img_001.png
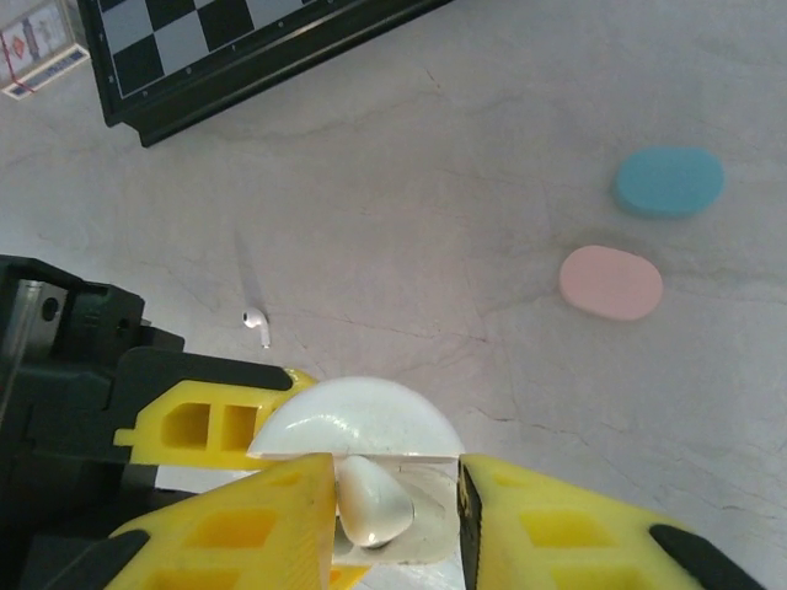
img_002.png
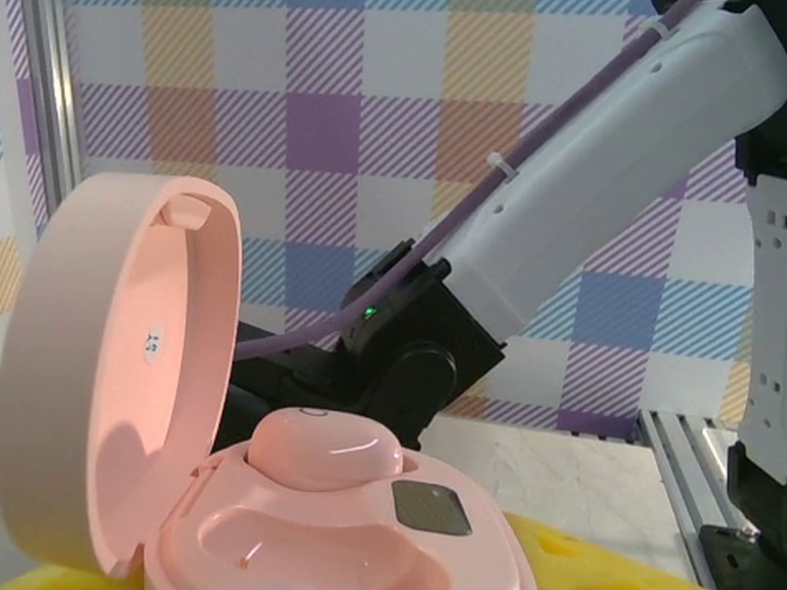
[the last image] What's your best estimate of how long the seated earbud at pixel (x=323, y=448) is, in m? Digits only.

0.020

